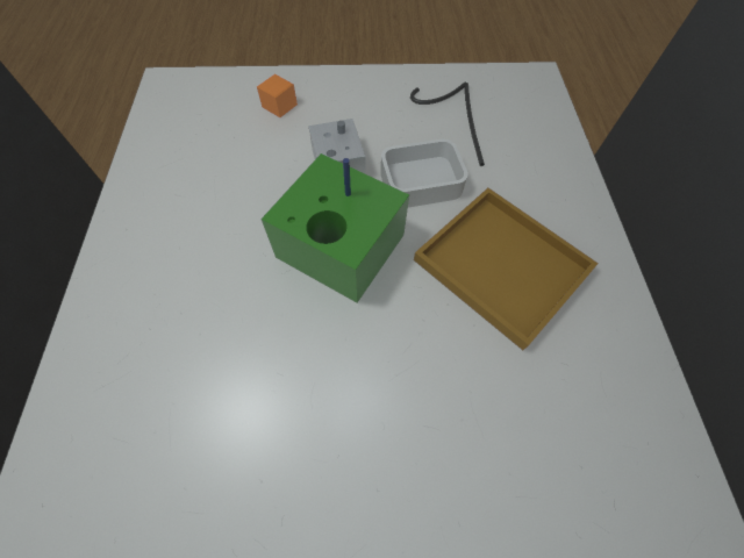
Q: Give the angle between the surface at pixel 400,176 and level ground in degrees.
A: Approx. 0°.
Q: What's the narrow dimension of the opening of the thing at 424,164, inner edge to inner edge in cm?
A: Approx. 6.5 centimeters.
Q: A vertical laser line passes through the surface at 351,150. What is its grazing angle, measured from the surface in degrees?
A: Approx. 88°.
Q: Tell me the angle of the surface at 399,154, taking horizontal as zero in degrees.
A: Approx. 89°.
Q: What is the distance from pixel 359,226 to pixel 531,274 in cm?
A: Approx. 20.2 centimeters.
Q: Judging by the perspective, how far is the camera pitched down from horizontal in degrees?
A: Approx. 62°.
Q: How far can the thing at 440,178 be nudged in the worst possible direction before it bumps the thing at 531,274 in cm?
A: Approx. 2.1 centimeters.
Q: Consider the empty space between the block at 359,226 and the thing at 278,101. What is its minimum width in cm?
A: Approx. 15.6 centimeters.
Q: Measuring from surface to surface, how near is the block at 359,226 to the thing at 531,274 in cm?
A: Approx. 2.6 centimeters.
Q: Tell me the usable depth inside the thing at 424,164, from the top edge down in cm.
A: Approx. 2.6 centimeters.
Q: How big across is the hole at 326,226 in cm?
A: Approx. 3.9 centimeters.
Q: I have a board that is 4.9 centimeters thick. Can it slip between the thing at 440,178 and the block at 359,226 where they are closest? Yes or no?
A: No.
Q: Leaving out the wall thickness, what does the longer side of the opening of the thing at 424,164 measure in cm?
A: Approx. 8.7 centimeters.
